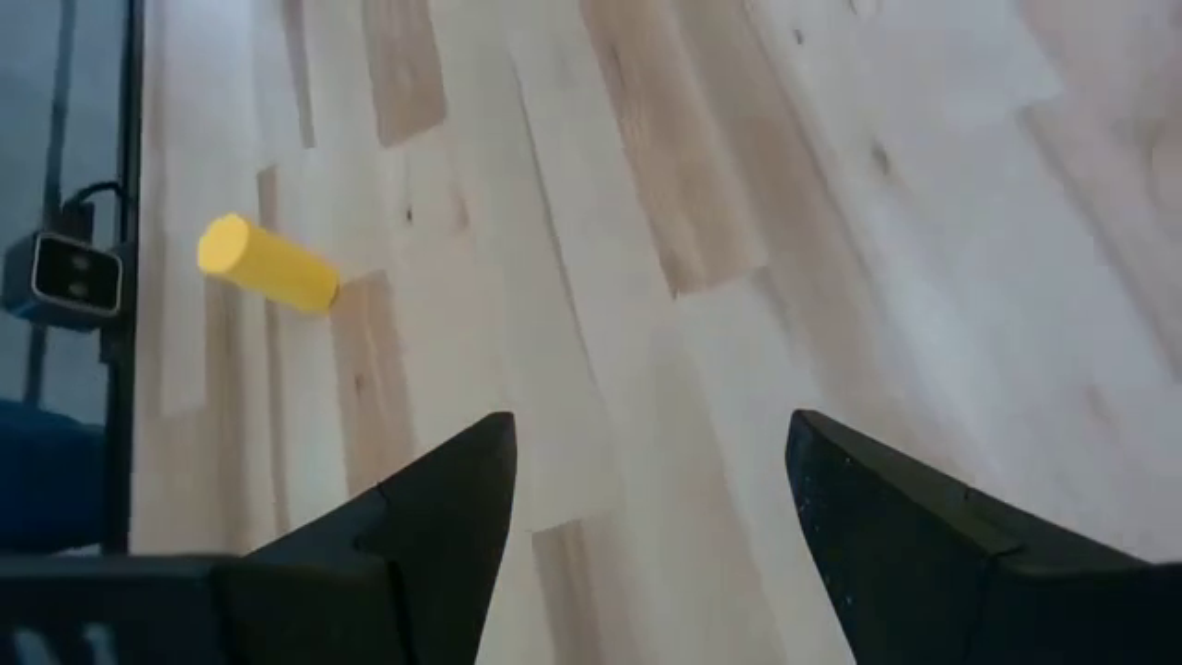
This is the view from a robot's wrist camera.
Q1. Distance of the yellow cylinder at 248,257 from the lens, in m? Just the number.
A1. 0.274

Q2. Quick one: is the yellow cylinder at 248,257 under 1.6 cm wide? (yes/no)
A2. no

